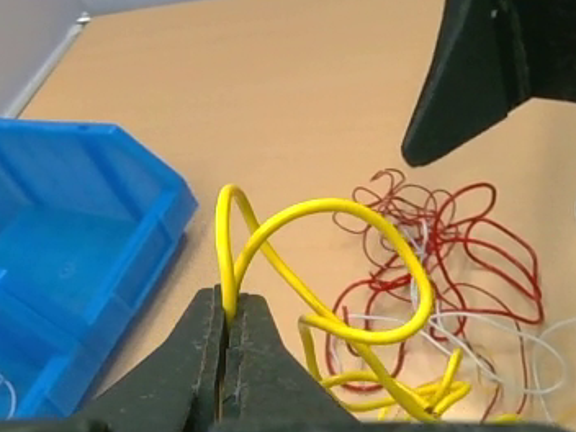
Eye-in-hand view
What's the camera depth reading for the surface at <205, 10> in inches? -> 31.8
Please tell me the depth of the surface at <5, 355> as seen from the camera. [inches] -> 19.5
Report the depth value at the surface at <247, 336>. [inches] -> 4.4
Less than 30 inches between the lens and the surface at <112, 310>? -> Yes.
